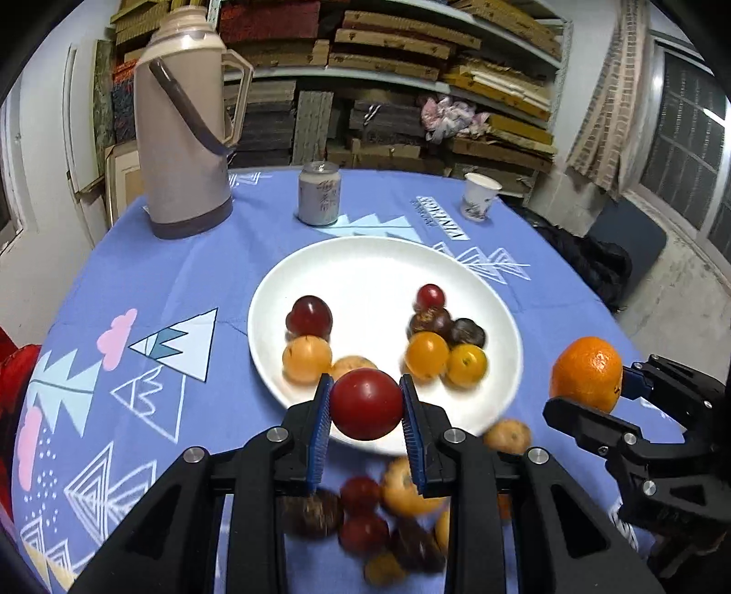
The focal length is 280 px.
pixel column 267, row 193 camera distance = 0.487 meters
shallower of pixel column 426, row 355 and pixel column 368, row 157 = pixel column 426, row 355
pixel column 142, row 297 depth estimate = 0.270 meters
line length pixel column 267, row 193 to pixel column 228, row 432 = 0.450 meters
